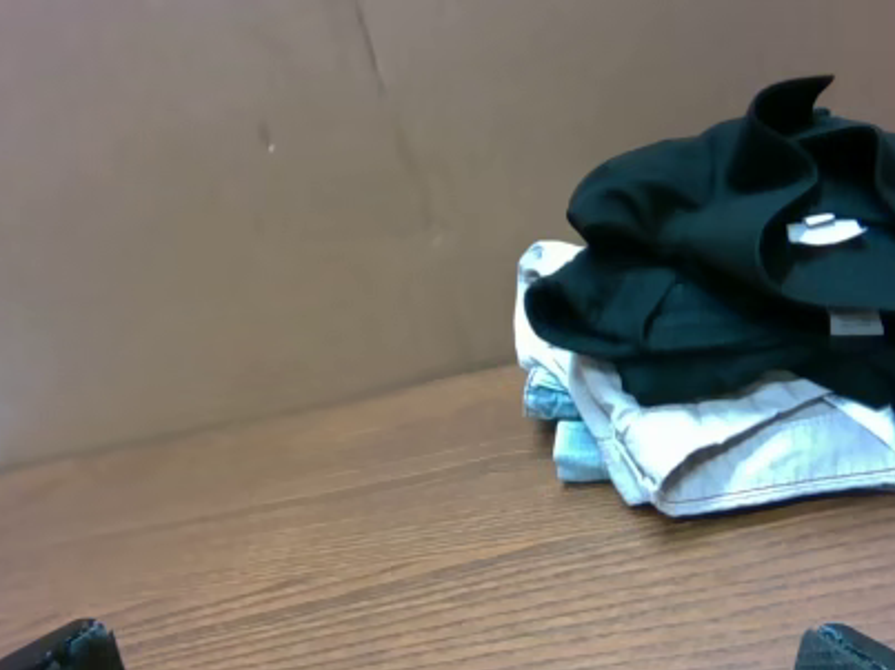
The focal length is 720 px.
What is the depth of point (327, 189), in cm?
57.9
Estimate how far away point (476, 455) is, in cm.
51.7
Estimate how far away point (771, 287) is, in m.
0.319
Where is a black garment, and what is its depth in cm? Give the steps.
Pixel: (691, 298)
Edge pixels: (781, 368), (803, 81)
Span in the image = √((803 - 781)² + (368 - 81)²) = 288 px
True span ≈ 14.1 cm
Distance from the camera = focal length × true span / span in the image = 720 × 14.1 / 288 = 35.2 cm
